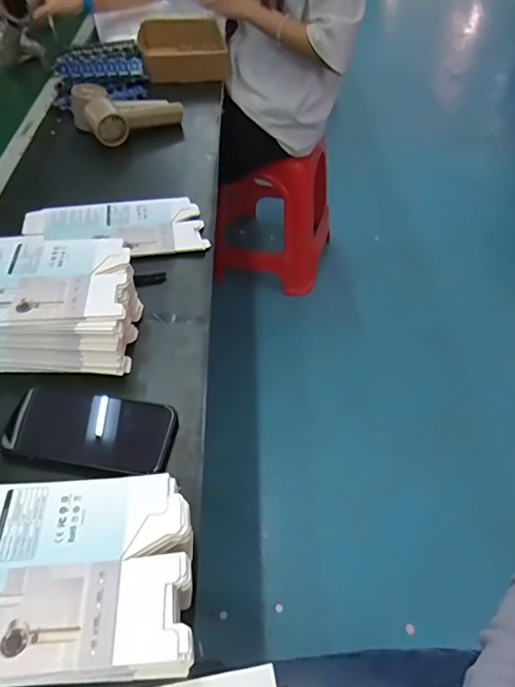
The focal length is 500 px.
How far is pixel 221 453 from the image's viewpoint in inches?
47.37

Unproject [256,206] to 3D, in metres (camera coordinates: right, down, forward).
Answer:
(-0.005, -0.552, 2.005)

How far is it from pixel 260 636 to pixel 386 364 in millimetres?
1324

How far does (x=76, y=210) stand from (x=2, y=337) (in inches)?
10.58

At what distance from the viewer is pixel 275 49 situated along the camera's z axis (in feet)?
3.82

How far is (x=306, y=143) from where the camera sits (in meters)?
1.33

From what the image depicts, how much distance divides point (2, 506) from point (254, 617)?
83.5 centimetres

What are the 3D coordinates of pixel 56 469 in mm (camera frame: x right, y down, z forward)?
(-176, 110, 437)

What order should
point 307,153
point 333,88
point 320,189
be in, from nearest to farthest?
point 333,88 < point 307,153 < point 320,189

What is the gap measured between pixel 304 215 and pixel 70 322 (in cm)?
115.6

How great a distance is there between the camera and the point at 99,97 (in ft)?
2.68

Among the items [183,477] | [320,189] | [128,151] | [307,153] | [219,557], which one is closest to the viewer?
[183,477]

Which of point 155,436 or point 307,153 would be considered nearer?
point 155,436

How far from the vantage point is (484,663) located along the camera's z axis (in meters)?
0.31

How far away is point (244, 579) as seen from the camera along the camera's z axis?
1048 millimetres

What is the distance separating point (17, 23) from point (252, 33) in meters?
0.56

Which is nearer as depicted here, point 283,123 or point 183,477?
point 183,477

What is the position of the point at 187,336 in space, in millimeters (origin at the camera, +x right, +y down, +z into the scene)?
(-77, -8, 545)

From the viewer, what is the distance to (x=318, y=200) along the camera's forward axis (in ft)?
5.16

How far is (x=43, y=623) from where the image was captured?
11.60 inches

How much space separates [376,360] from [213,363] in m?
0.78

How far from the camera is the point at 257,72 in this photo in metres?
1.23

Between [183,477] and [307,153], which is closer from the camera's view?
[183,477]
